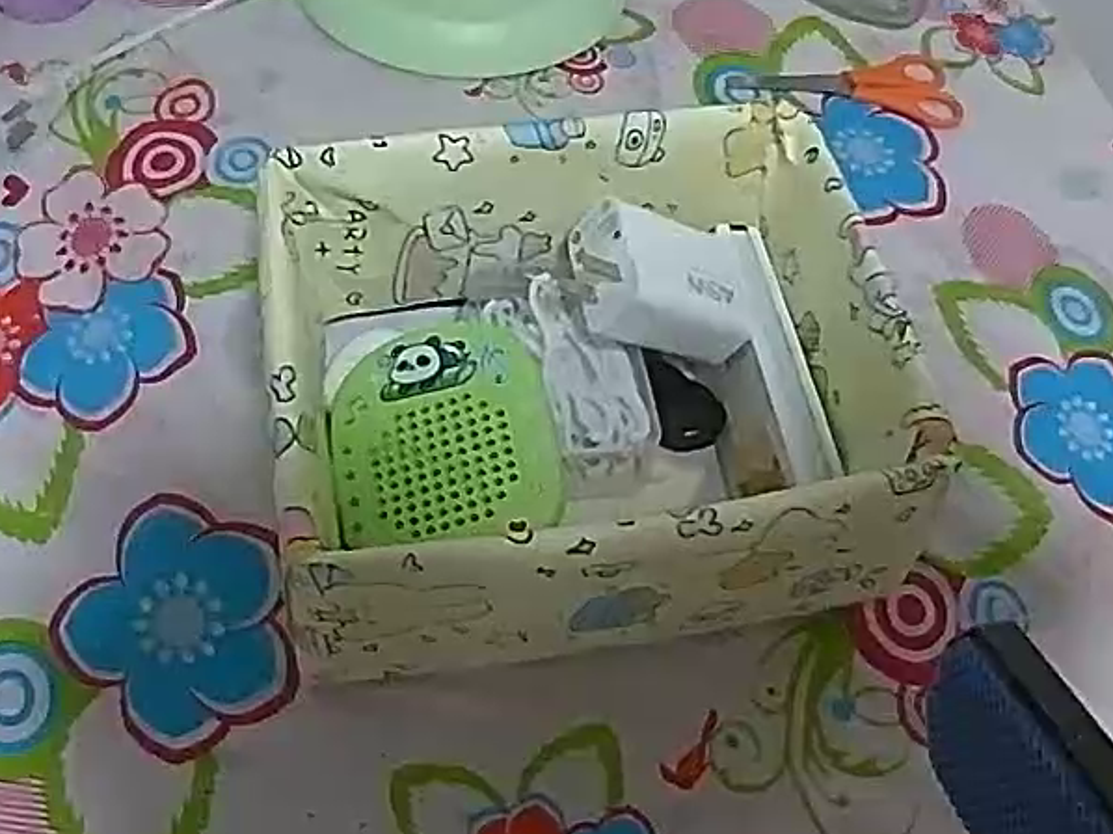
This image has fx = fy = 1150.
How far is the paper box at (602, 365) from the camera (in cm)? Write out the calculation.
Real span ~ 17.6 cm
Edge pixels: (577, 117), (631, 642)
Apparent span = sqrt((631 - 577)**2 + (642 - 117)**2) = 528 px
Depth = focal length * real span / apparent span = 1150 * 17.6 / 528 = 38.3 cm
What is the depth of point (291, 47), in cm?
55.8
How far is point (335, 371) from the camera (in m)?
0.409
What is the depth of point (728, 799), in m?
0.341
